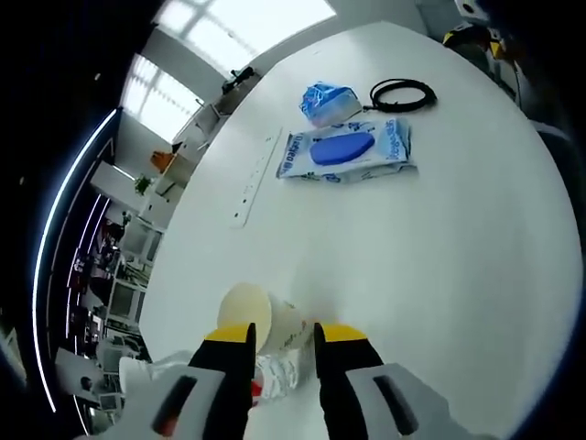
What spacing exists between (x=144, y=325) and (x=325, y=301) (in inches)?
31.36

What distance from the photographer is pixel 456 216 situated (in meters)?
0.151

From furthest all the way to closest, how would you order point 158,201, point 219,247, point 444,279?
1. point 158,201
2. point 219,247
3. point 444,279

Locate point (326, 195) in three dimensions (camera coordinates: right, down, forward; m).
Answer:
(0.052, -0.053, 0.275)

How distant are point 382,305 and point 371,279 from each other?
3.1 cm

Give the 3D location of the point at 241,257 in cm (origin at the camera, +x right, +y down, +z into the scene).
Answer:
(-8.6, 4.3, 33.3)

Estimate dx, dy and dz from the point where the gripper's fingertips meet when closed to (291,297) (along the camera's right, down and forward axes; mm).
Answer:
(4, 32, 115)

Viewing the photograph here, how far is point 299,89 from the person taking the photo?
0.552m

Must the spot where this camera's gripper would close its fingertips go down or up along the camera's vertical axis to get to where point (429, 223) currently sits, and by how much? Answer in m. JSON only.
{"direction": "up", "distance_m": 0.060}

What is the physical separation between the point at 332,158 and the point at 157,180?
130.76 inches

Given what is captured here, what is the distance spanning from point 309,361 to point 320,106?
1.329 feet

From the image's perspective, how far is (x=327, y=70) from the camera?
52.0 centimetres

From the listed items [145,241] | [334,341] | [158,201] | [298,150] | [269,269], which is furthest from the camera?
[158,201]

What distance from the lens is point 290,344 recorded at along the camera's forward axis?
0.168m

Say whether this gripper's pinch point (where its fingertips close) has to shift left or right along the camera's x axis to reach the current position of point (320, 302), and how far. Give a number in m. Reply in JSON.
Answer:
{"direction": "right", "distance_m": 0.038}

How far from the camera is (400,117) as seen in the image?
0.223 m

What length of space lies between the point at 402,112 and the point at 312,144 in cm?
17.8

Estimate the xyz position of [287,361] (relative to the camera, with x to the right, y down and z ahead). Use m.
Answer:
(-0.003, 0.156, 0.199)

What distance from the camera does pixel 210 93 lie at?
2.265m

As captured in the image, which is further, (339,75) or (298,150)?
(339,75)

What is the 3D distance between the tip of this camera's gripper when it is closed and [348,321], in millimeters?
97

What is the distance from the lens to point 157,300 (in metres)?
0.539

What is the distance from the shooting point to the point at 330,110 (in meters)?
0.314

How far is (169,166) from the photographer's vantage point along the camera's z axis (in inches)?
99.11

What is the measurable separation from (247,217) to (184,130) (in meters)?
3.538

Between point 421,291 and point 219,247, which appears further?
point 219,247

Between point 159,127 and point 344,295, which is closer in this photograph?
point 344,295
